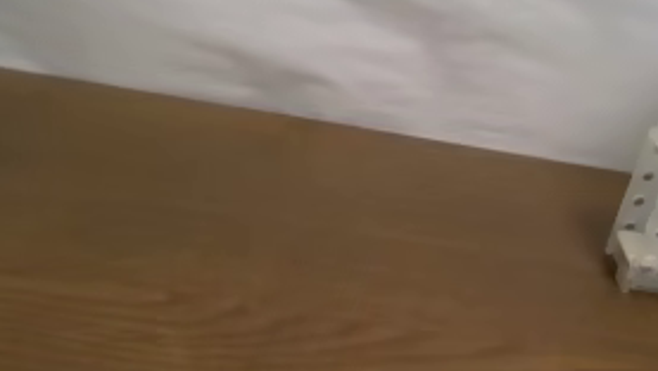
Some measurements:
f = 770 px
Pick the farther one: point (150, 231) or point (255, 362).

Point (150, 231).

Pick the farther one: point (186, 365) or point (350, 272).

Point (350, 272).

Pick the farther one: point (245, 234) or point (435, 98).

Point (435, 98).

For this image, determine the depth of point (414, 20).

Roughly 602 millimetres from the viewpoint.

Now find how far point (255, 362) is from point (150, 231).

The distance is about 128 millimetres.

